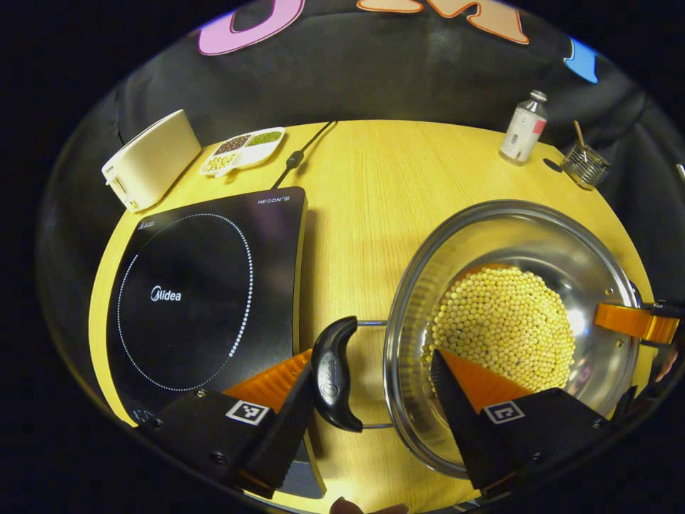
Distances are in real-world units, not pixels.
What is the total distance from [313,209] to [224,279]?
0.466 feet

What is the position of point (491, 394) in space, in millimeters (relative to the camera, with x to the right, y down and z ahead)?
(67, 75, 71)

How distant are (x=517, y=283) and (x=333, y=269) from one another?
184 millimetres

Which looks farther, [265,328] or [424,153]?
[424,153]

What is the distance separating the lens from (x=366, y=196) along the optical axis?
0.268 metres

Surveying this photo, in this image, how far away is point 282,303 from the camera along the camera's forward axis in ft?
0.500

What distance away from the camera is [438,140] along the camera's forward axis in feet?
1.100

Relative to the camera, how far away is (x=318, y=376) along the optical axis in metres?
0.109

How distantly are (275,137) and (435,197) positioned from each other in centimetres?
32.0

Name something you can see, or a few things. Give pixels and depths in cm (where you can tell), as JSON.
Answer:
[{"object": "black induction cooktop", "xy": [205, 285], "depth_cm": 16.7}, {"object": "cream toaster", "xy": [151, 157]}]

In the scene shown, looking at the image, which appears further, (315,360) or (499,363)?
(499,363)

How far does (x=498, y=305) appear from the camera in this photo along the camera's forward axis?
0.546 ft

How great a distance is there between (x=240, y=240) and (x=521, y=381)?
29.3 cm

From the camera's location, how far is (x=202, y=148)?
0.432m

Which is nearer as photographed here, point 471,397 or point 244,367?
point 471,397

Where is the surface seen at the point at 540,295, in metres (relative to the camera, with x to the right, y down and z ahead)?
(0.195, 0.043, 0.160)

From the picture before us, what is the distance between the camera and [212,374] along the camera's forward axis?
0.127 meters

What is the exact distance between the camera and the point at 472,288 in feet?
0.582
